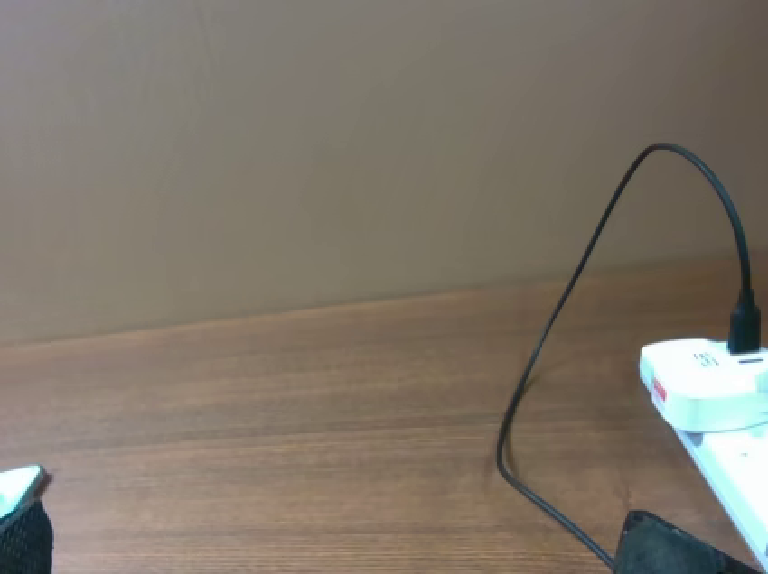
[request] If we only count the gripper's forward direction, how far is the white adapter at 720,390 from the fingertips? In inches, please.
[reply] The remaining forward travel before the fingers are even with the white adapter at 720,390 is 7.8 inches.
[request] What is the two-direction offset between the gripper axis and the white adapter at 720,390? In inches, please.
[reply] The alignment correction needed for the white adapter at 720,390 in the gripper's own frame is 8.1 inches right and 3.6 inches down.
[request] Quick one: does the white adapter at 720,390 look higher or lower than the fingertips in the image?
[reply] The white adapter at 720,390 is higher in the image.
